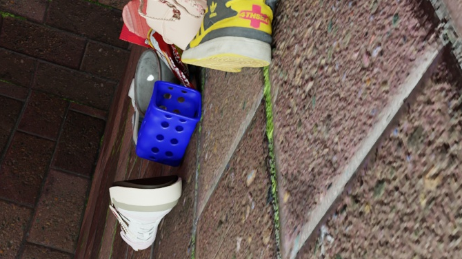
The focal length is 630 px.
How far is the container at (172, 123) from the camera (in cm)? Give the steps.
Edges: (181, 85), (154, 162)
Physical span across the view ~ 13.9 cm
Span in pixels = sqrt((181 - 154)**2 + (162 - 85)**2) = 82 px
Distance = focal length * physical span / span in pixels = 630 * 13.9 / 82 = 106.8 cm
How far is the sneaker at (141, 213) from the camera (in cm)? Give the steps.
Edges: (142, 178), (142, 250)
Physical span across the view ~ 12.0 cm
Span in pixels = 250 - 178 = 72 px
Distance = focal length * physical span / span in pixels = 630 * 12.0 / 72 = 105.0 cm
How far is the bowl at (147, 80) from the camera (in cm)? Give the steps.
Edges: (135, 102), (170, 69)
Physical span across the view ~ 10.2 cm
Span in pixels = sqrt((170 - 135)**2 + (102 - 69)**2) = 48 px
Distance = focal length * physical span / span in pixels = 630 * 10.2 / 48 = 133.9 cm
